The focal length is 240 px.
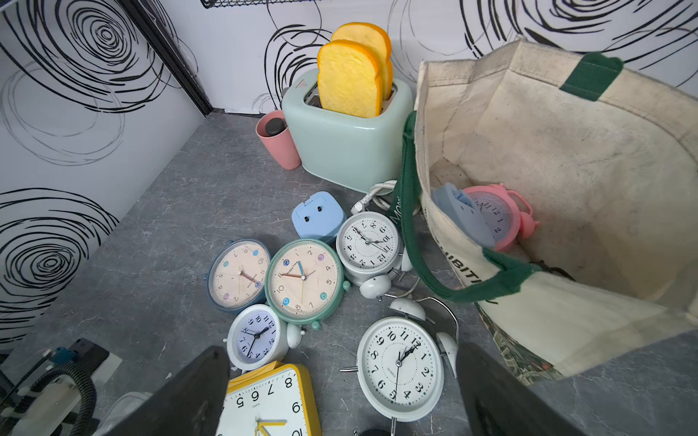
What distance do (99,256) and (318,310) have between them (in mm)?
567

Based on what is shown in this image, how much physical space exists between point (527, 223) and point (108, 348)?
0.741 meters

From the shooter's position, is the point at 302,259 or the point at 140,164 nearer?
the point at 302,259

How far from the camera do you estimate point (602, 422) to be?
27.8 centimetres

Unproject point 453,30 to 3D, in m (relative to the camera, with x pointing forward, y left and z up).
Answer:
(0.410, -0.189, 0.294)

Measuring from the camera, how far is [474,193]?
0.392m

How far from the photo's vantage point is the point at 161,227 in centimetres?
56.7

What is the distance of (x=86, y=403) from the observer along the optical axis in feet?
0.780

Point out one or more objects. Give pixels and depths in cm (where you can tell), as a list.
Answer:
- pink twin-bell clock (494,215): 37.4 cm
- blue clock (457,215)

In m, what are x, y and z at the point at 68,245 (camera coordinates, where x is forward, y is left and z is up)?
(0.580, 0.652, -0.063)

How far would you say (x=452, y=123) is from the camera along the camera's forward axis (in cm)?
37.8

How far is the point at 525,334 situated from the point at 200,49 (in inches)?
34.79

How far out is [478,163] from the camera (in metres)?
0.442

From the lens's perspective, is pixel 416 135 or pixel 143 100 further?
pixel 143 100

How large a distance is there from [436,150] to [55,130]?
79.1cm

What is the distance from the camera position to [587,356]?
0.643 feet

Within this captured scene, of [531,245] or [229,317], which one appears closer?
[531,245]

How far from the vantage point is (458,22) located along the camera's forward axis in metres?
0.400
